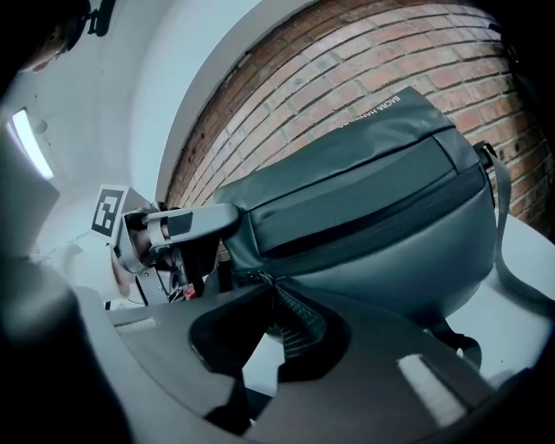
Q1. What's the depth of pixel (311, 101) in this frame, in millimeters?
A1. 269 millimetres

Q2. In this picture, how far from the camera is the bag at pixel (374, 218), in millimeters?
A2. 101 millimetres

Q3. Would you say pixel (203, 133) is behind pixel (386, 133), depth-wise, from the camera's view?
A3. Yes

